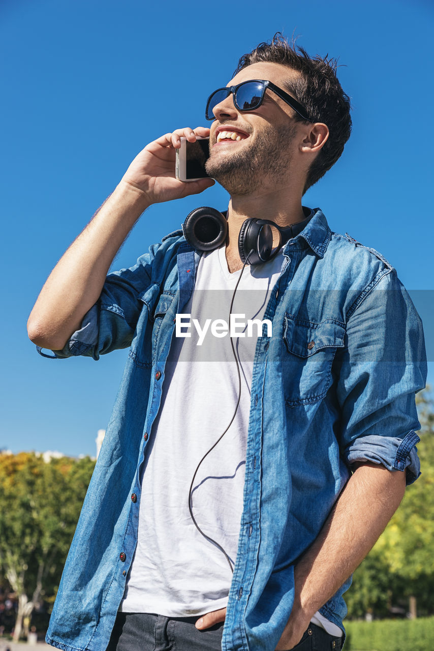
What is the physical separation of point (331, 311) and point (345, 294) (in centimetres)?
11

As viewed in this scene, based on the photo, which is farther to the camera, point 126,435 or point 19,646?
point 19,646

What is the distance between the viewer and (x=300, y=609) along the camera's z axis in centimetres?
233

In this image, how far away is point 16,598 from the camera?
57094 mm

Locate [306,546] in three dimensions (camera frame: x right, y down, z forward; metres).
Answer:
(0.37, 0.92, 2.57)

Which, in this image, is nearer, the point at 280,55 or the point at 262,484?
the point at 262,484

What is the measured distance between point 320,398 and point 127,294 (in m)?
1.18

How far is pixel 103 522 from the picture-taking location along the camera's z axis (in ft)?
9.24

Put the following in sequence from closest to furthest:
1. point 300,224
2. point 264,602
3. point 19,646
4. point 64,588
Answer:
point 264,602 < point 64,588 < point 300,224 < point 19,646

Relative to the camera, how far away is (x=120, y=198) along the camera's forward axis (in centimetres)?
328

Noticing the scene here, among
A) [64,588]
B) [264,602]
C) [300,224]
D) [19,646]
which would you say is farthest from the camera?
[19,646]

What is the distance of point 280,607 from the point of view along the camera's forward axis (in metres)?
2.28

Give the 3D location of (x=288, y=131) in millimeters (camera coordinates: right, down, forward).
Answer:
(415, -1126, 3590)

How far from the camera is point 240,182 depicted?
343 centimetres

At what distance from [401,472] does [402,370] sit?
1.45 ft

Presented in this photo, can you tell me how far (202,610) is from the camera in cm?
243

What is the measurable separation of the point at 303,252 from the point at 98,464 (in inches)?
57.3

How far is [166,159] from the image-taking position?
11.8ft

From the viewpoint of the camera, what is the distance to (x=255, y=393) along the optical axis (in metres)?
2.69

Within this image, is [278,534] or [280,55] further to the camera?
[280,55]

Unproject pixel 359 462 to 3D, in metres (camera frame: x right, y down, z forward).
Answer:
(0.62, 0.60, 2.71)

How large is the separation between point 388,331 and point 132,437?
130 centimetres

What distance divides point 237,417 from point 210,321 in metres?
0.54
